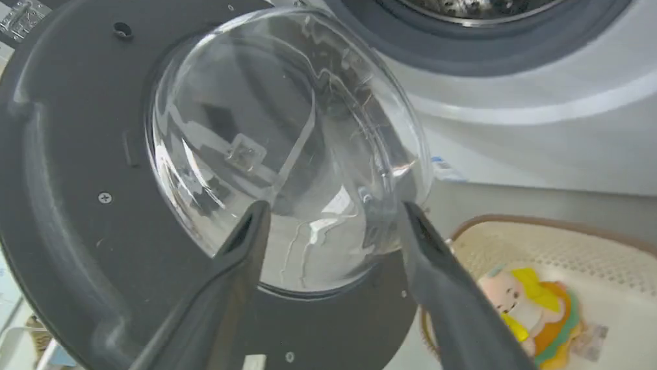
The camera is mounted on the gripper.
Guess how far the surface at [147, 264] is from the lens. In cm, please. ~19.5 centimeters
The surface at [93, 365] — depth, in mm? ~173 millimeters
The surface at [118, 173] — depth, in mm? ~200 millimeters
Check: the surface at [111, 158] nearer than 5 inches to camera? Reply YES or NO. NO
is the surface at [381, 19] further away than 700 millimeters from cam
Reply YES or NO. NO
